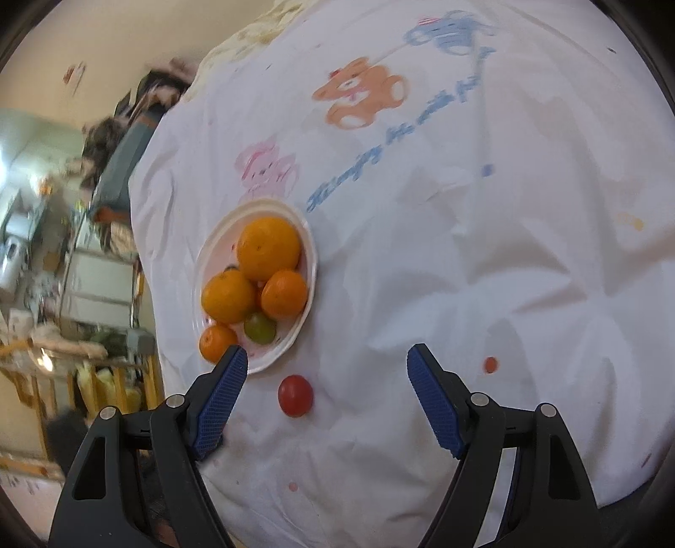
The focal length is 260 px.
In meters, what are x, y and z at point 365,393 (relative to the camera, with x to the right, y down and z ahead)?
(0.028, 0.085, 0.180)

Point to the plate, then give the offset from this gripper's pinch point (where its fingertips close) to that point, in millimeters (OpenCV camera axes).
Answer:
(310, 270), offset (-15, -45, 94)

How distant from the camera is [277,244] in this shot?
8.96 inches

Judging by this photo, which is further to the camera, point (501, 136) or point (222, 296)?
point (222, 296)

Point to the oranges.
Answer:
(269,248)

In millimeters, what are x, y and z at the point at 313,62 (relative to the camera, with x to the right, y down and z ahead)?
(-23, -358, 314)

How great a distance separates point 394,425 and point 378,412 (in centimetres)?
1.7

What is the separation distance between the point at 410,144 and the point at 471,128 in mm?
58

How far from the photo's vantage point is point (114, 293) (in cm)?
193.9

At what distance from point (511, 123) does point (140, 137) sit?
907mm

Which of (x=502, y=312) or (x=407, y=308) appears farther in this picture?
(x=407, y=308)

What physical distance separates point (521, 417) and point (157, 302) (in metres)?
0.465

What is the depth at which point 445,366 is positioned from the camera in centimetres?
14.8

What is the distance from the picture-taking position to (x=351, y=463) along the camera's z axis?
16.5 cm

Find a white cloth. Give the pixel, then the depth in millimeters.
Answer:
(464, 274), 160 millimeters

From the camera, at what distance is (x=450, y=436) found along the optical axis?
6.5 cm

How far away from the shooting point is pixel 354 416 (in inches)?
7.15

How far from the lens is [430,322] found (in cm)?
16.4

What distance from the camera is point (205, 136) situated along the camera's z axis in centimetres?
44.5

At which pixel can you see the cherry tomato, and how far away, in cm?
(295,395), 20.5 cm

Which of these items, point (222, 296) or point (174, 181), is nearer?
point (222, 296)
